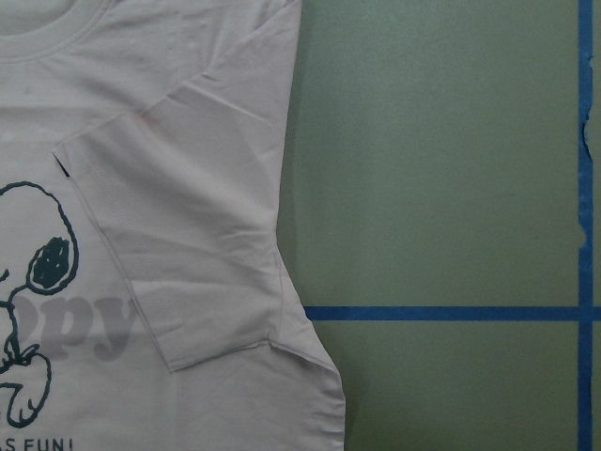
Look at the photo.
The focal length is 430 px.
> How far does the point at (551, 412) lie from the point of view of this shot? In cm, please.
Looks like 29.7 cm.
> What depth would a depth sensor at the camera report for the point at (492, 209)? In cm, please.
About 30.0 cm.
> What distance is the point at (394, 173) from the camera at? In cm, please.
It's 30.1 cm away.
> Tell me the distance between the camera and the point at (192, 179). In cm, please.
It's about 30.0 cm away.
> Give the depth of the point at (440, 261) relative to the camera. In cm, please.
That's 30.0 cm.
